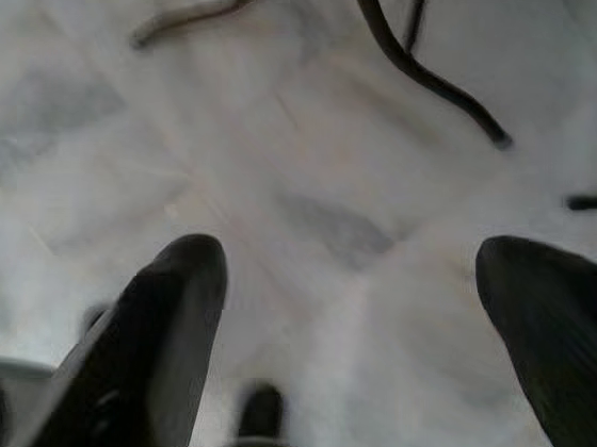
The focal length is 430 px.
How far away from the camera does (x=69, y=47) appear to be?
0.763 m

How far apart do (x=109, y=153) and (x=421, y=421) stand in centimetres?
63.3

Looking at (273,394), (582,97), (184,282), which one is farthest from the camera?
(582,97)

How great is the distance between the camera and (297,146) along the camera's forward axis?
27.15 inches

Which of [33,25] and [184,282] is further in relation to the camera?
[33,25]

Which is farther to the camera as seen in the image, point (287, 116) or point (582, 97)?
point (582, 97)

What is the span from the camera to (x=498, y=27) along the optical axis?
846mm

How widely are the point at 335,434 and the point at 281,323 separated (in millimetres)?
176

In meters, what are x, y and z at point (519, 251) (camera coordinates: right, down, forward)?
(0.045, 0.006, 0.088)

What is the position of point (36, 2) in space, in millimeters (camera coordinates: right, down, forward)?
(-494, -418, 798)

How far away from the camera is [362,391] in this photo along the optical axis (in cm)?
63.0

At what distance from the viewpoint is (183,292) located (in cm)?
6.9

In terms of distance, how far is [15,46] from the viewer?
77.7 cm

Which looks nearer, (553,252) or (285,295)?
(553,252)

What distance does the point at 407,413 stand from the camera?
24.75 inches

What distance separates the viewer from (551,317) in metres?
0.073

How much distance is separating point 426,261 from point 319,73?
0.352m

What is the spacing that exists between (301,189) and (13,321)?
0.489 m

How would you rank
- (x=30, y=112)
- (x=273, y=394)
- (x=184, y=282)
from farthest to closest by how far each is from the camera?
(x=30, y=112)
(x=273, y=394)
(x=184, y=282)

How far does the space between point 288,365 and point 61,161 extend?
1.605 feet

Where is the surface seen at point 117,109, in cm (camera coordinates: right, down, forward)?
(-30.2, -19.1, 71.0)

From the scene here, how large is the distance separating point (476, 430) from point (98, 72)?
0.831 m

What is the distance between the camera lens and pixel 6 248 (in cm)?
67.1
